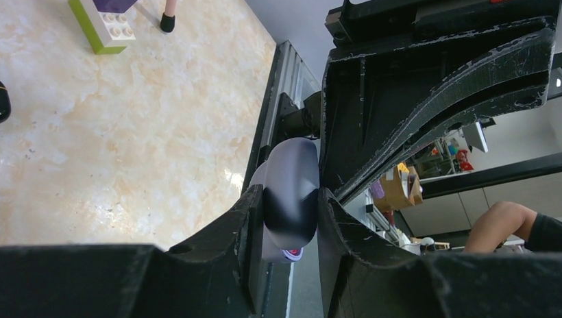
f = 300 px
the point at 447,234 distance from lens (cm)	444.4
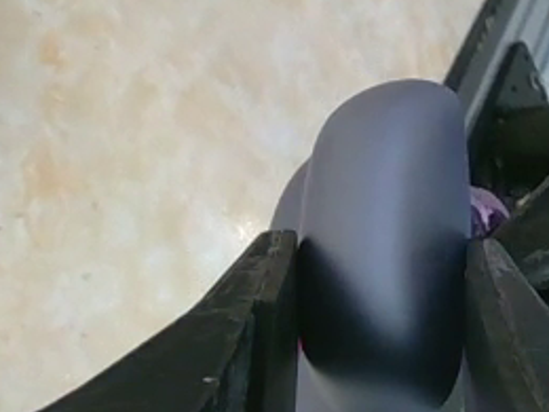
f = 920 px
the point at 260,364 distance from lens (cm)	9.5
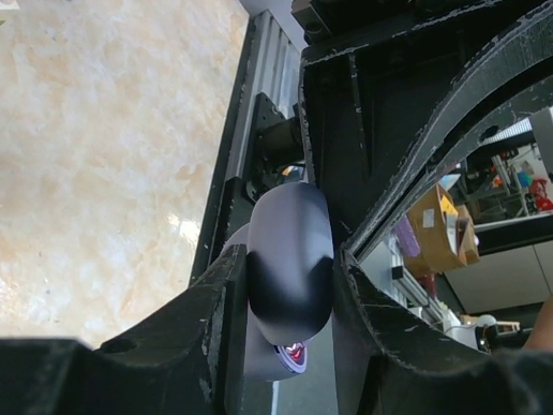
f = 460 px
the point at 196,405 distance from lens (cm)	6.3
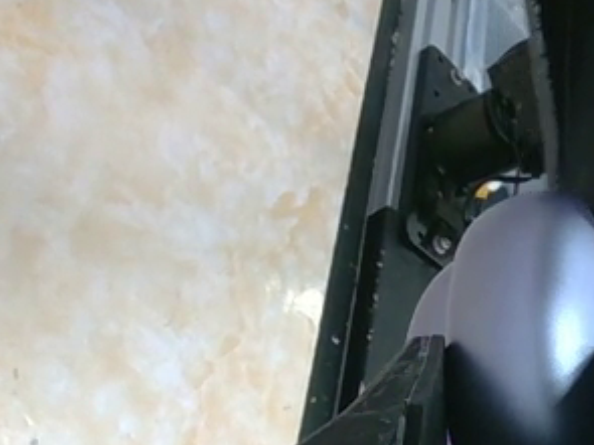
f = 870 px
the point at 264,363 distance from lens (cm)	47.9
